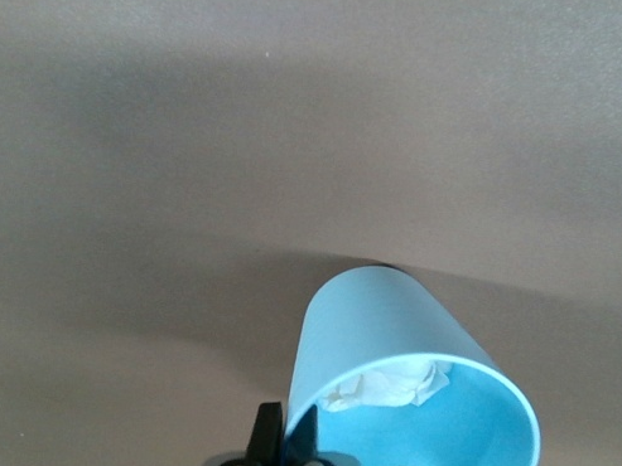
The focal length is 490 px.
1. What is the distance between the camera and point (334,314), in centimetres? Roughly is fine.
That's 17 centimetres.
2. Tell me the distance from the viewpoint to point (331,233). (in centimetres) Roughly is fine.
Roughly 21 centimetres.
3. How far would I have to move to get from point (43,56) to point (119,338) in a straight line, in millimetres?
roughly 132 millimetres
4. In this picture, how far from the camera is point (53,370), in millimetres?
The depth is 256 millimetres.
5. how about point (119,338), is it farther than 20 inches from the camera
no
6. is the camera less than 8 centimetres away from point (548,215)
no
